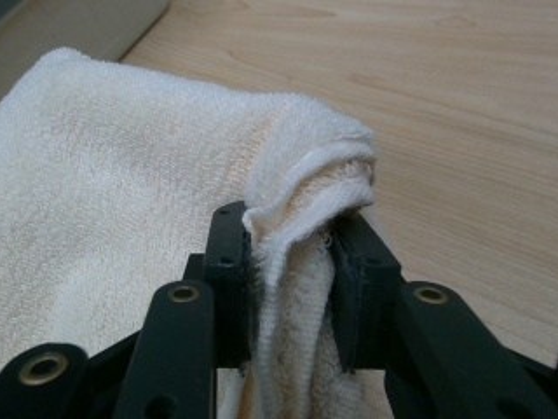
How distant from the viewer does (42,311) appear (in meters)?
0.113

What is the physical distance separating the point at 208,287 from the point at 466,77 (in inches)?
7.42

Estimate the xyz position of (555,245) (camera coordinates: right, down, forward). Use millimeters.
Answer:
(103, 13, 149)

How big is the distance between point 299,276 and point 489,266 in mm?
98

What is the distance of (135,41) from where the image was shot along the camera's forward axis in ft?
0.947

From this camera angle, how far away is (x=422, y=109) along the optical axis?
19.6 cm

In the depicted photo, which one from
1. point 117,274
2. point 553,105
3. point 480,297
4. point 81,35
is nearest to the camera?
point 117,274

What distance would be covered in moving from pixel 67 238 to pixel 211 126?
0.062 metres

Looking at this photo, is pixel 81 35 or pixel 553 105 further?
pixel 81 35

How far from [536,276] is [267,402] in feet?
0.380

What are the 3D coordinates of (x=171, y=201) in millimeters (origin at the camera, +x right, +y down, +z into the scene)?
(-36, -3, 123)

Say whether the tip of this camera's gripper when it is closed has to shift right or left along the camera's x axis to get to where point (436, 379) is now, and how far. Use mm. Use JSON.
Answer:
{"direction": "right", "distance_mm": 22}

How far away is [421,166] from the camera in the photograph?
0.587 feet

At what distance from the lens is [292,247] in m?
0.087

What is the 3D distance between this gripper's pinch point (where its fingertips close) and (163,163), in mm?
46

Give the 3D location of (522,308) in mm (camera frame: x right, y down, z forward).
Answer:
(86, 35, 140)

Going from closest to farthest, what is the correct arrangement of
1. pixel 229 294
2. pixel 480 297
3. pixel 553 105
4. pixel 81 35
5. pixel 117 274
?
pixel 229 294 → pixel 117 274 → pixel 480 297 → pixel 553 105 → pixel 81 35

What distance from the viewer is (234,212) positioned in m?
0.098

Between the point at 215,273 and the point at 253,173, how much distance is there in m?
0.041

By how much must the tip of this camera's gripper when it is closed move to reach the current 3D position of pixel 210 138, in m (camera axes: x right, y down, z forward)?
(-0.022, -0.028, 0.005)

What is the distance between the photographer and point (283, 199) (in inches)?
3.58

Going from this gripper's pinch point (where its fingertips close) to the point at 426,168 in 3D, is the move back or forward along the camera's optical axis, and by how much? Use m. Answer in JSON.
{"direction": "forward", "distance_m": 0.065}

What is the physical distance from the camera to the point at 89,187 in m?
0.128

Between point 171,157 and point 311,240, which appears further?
point 171,157

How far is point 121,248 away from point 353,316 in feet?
0.262

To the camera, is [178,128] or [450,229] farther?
[450,229]

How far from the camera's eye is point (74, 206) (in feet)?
0.414
